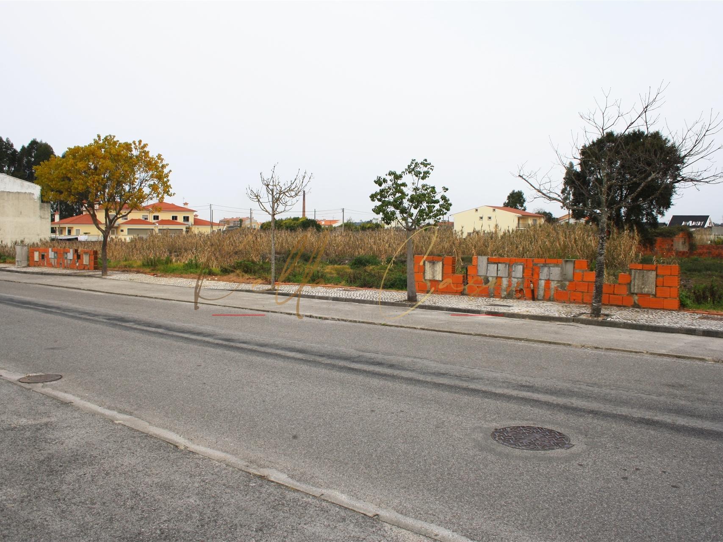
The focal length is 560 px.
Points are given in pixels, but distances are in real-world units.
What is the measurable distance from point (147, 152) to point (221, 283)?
29.7ft

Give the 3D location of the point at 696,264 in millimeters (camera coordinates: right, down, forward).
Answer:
(13401, -243, 22478)

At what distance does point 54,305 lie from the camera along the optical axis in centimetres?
1488

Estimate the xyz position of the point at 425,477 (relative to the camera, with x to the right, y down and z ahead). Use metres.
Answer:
(0.47, 1.53, 4.15)

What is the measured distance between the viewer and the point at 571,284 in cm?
1501

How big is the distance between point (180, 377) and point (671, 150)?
1198 cm

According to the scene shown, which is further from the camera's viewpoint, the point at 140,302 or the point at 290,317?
the point at 140,302

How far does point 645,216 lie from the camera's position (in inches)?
1417

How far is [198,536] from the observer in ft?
10.9

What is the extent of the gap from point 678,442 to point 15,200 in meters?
62.1

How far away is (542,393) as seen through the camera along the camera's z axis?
6.56 metres

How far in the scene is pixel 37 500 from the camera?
3789mm

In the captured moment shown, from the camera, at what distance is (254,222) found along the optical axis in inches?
2426

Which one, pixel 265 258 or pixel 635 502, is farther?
pixel 265 258

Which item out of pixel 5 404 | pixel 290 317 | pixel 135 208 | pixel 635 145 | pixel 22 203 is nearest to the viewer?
pixel 5 404

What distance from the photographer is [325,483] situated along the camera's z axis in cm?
406

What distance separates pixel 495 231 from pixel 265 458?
67.8ft

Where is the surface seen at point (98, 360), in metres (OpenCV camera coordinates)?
(-3.79, 1.29, 8.08)

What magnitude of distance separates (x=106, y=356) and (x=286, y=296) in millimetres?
9524

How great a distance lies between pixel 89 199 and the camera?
26.3 m

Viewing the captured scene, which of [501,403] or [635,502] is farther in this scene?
[501,403]

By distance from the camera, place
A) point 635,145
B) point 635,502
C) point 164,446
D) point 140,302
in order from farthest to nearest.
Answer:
point 635,145 → point 140,302 → point 164,446 → point 635,502

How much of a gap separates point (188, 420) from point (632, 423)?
4.33 meters
